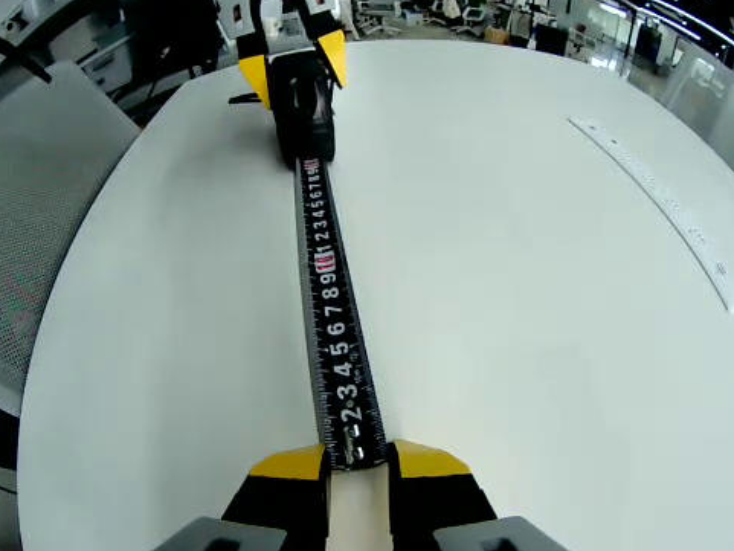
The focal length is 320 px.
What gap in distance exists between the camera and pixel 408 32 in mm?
3827

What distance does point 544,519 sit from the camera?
96 mm

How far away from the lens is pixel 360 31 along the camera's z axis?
148.66 inches

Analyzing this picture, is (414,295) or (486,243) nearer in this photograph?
(414,295)

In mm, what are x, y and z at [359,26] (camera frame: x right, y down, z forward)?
(-54, -3658, 3739)

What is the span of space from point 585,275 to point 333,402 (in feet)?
0.56

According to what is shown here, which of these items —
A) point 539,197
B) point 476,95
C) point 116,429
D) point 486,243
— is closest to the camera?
point 116,429

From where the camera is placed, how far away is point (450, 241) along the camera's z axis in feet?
0.63

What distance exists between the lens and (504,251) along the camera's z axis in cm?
18.6

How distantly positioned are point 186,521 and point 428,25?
6.17 metres

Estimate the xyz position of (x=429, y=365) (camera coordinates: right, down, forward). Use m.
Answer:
(0.029, 0.042, 0.145)

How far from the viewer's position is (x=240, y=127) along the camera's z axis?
1.021ft

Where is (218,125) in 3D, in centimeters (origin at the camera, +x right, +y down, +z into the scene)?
(-17.0, -17.8, 32.4)

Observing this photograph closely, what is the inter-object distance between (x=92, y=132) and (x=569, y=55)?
594.6 cm

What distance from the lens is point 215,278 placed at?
18.1 centimetres

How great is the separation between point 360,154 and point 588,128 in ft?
0.99

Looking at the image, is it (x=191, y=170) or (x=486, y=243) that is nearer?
(x=486, y=243)

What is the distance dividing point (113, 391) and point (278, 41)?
1.17 meters

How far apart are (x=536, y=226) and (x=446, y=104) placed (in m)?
0.20

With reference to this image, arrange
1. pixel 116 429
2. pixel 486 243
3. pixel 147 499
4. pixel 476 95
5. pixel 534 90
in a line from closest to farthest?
pixel 147 499 → pixel 116 429 → pixel 486 243 → pixel 476 95 → pixel 534 90

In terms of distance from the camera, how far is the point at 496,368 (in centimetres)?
14.2

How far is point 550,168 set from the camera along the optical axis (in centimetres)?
24.4
